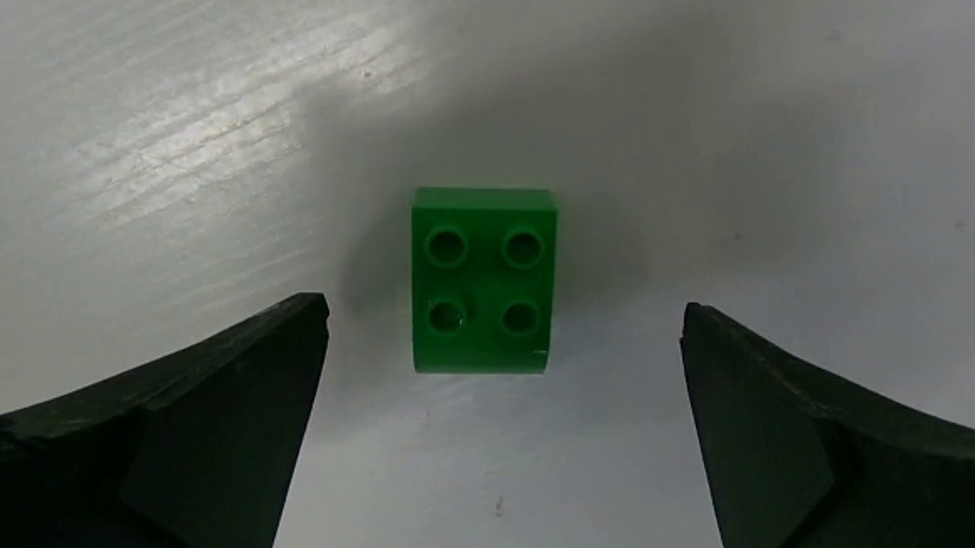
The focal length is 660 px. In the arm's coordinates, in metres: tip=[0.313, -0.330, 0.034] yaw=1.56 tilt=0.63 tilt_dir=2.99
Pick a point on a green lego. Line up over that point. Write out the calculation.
Green lego: pixel (482, 281)
Going straight down, the gripper lands at: (500, 315)
Error right in the image ≈ -0.004 m
Error up in the image ≈ 0.009 m
Image right, in the arm's axes = (cos(yaw), sin(yaw)) = (cos(1.56), sin(1.56)) = (0.011, 1.000)
Image up, in the arm's axes = (-sin(yaw), cos(yaw)) = (-1.000, 0.011)
Move = error right × image right + error up × image up = -0.004 × (0.011, 1.000) + 0.009 × (-1.000, 0.011) = (-0.009, -0.004) m
New position = tip + move = (0.313, -0.330) + (-0.009, -0.004) = (0.304, -0.334) m
Distance to move = √((-0.009)² + (-0.004)²) = 0.010 m
Lined up before the move (within 0.02 m)? 0.010 < 0.02, so yes
